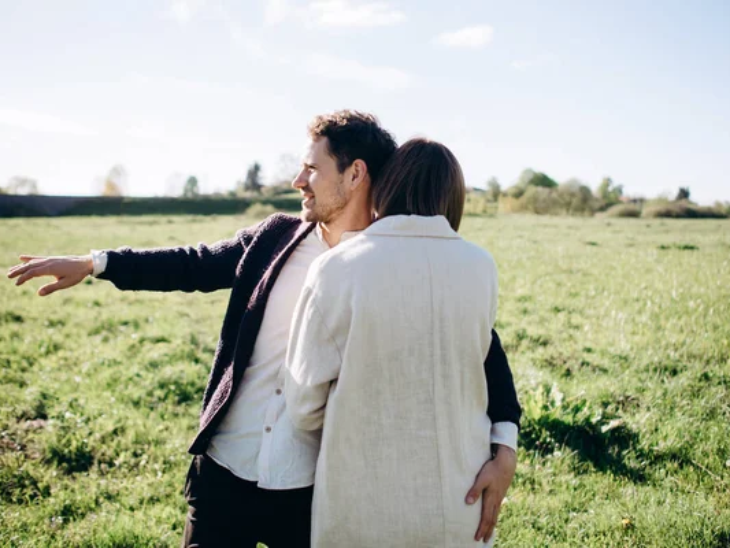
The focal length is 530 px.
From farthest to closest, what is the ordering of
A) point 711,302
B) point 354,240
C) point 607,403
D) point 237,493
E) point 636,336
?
point 711,302, point 636,336, point 607,403, point 237,493, point 354,240

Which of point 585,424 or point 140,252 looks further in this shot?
point 585,424

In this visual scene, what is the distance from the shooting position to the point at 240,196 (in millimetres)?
64371

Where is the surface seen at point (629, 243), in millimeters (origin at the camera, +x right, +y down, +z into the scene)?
(8171, -957, 16517)

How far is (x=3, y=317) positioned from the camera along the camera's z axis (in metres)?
8.27

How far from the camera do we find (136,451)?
14.4 feet

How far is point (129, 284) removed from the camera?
234 centimetres

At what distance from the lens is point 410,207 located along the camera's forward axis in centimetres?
179

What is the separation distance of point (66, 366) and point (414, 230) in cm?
609

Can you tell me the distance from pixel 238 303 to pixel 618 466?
3.23 m

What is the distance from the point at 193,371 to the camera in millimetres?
6042

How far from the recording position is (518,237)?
62.7ft

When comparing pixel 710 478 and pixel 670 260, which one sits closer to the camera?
pixel 710 478

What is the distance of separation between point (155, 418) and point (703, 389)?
5.10 m

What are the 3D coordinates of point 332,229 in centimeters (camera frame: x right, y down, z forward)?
(-14, -19, 228)

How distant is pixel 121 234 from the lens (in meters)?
24.5

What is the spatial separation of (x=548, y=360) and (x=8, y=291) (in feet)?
34.0

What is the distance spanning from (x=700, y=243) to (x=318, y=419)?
17247mm

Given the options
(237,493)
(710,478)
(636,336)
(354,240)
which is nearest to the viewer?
(354,240)

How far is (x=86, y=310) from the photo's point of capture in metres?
9.13

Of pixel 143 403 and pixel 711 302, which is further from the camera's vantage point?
pixel 711 302

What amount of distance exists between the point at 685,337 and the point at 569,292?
10.5ft

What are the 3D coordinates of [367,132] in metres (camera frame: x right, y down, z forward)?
(0.01, -0.60, 2.26)
